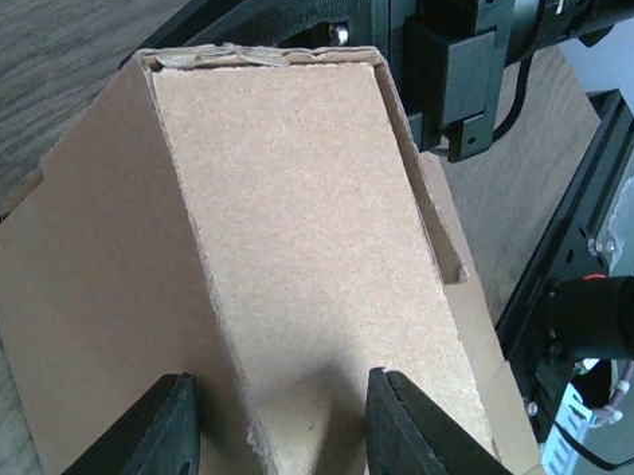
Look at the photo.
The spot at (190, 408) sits 0.090 m from the camera.
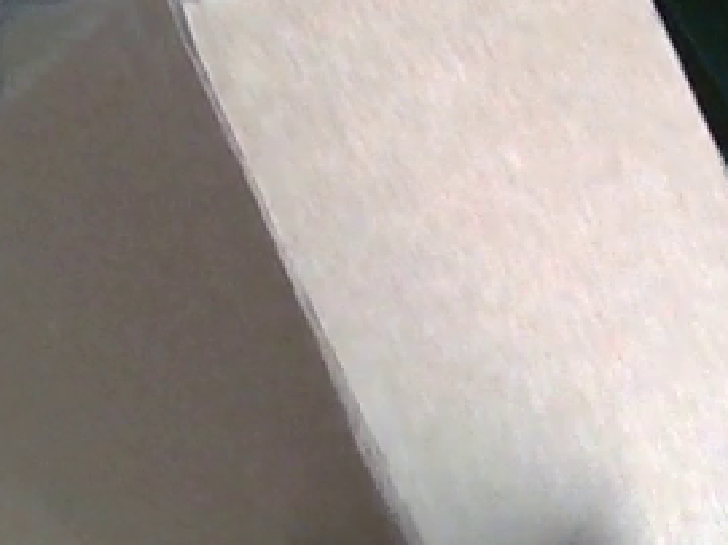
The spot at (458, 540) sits 0.085 m from the camera.
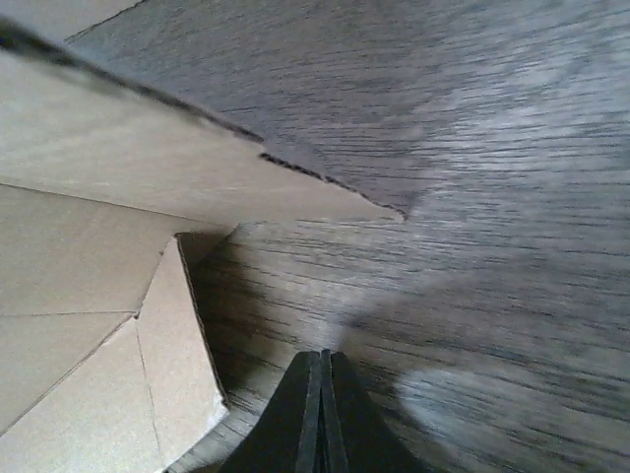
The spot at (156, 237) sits 0.113 m from the camera.
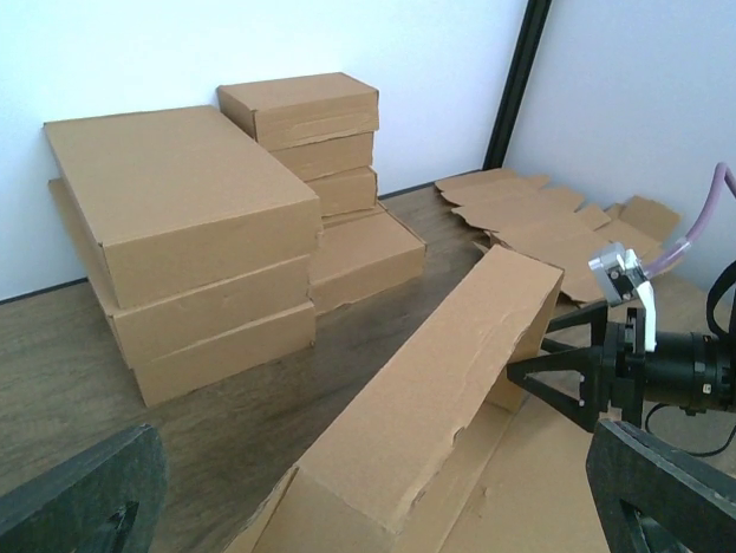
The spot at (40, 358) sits 0.476 m from the camera.
